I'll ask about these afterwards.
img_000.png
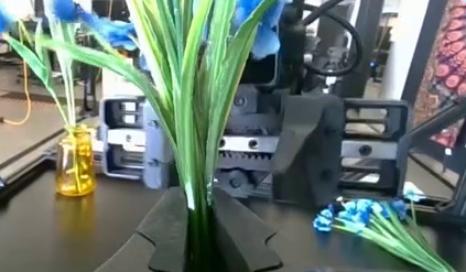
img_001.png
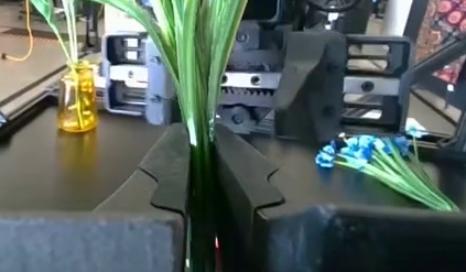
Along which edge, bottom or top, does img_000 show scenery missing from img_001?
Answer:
top
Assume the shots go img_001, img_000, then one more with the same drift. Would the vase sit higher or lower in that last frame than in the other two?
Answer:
lower
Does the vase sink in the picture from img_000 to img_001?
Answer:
no
